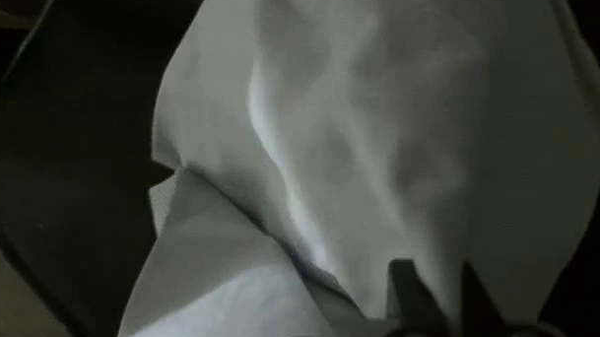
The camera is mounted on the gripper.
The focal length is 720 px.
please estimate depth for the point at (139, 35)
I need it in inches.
16.0 inches
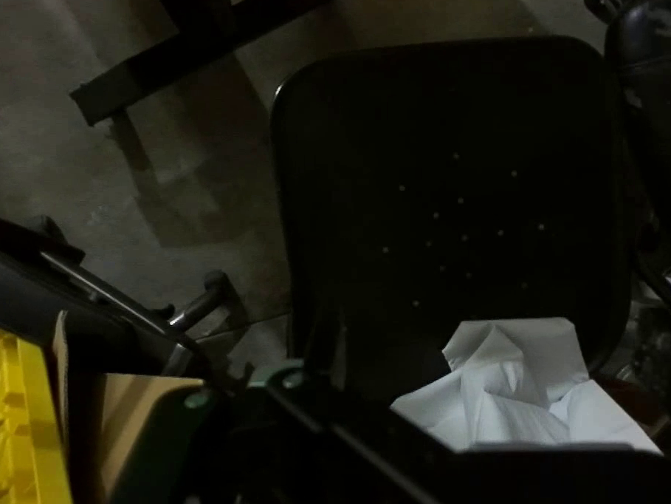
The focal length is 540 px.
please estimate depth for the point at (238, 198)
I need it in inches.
52.2 inches
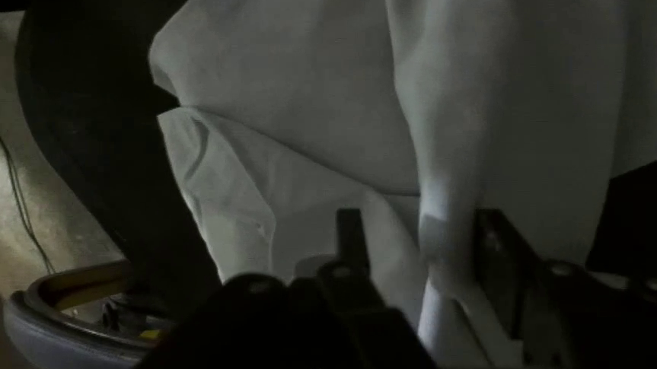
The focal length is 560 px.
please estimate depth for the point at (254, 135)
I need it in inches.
9.9 inches
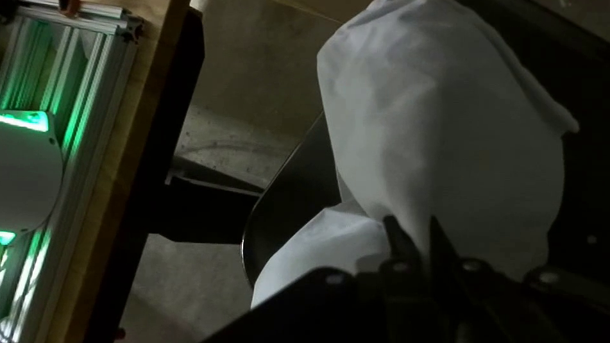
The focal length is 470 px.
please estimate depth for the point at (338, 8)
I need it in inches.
58.4 inches
